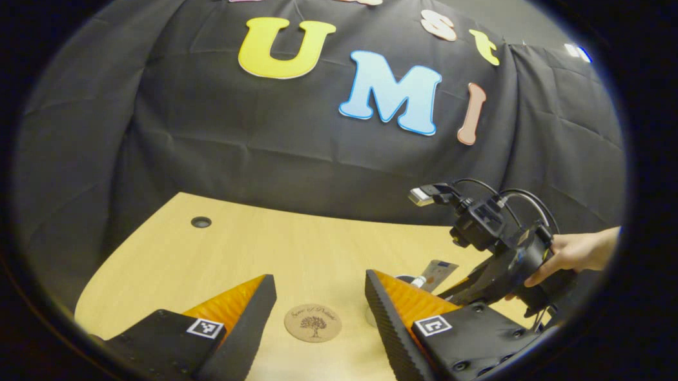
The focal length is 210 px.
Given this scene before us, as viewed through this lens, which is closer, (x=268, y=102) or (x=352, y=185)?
(x=268, y=102)

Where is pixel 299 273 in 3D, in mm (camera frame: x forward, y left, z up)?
(431, 85, -216)

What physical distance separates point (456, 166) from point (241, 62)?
3.336 ft

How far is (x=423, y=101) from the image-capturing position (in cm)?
71.4

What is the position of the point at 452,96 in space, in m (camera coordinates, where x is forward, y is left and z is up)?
(0.717, -0.511, 0.454)

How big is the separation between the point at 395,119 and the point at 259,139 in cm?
51.4

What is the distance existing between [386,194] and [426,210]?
0.230 metres

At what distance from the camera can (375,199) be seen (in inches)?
33.01

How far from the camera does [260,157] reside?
0.696 metres

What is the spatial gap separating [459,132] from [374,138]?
0.405 m

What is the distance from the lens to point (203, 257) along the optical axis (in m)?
0.371

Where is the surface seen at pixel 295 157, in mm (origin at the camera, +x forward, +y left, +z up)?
(721, 156, 136)

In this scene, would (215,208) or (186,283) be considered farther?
(215,208)

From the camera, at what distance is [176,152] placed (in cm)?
61.3

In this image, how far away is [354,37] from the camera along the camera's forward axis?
0.589m

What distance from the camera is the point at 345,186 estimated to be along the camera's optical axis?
0.795m

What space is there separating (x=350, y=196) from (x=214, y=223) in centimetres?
51.1

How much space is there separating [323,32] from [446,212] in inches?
41.39

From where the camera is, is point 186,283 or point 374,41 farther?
point 374,41

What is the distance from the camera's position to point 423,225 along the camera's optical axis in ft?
3.034

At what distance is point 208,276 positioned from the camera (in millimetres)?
327
